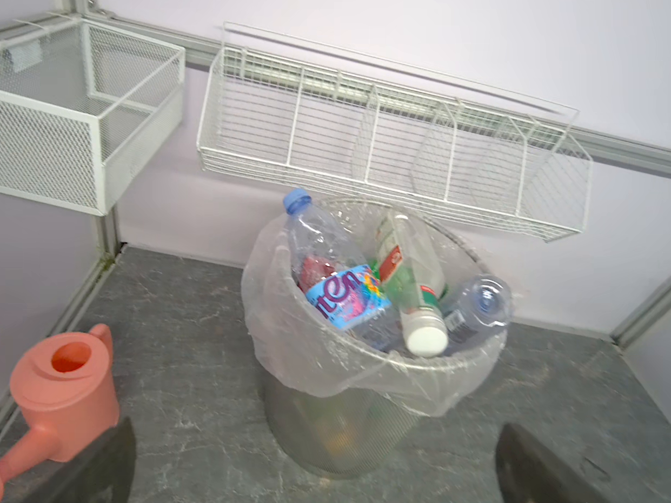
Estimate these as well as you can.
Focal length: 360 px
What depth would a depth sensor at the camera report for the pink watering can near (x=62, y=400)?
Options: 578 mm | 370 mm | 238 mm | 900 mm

370 mm

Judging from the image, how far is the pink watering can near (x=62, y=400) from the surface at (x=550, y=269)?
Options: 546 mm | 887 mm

887 mm

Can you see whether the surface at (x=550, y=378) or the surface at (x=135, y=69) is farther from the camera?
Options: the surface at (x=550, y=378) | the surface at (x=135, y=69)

the surface at (x=550, y=378)

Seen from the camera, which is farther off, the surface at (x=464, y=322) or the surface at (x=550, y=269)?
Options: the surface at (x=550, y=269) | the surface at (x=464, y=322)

the surface at (x=550, y=269)

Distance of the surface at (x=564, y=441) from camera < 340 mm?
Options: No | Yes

No

